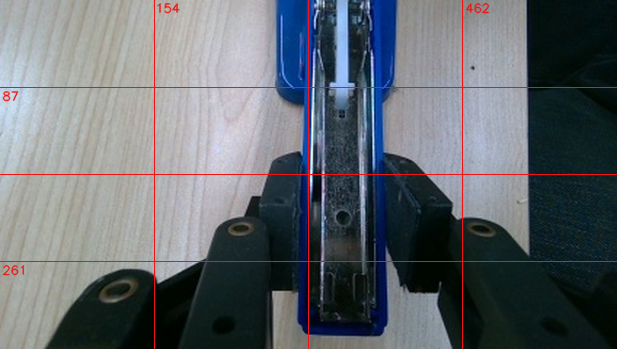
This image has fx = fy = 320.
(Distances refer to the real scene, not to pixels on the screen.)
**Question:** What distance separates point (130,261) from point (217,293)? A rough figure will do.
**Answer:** About 9 cm

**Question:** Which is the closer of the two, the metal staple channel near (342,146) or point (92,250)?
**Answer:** The metal staple channel near (342,146)

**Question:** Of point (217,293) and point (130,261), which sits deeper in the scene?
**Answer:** Point (130,261)

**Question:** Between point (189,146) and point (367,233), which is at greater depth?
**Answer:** Point (189,146)

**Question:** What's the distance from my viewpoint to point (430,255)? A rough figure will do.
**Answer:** About 7 cm

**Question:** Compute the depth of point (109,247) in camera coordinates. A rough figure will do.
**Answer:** About 12 cm

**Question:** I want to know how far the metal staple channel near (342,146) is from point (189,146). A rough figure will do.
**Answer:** About 7 cm

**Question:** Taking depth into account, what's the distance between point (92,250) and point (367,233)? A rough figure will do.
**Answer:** About 11 cm

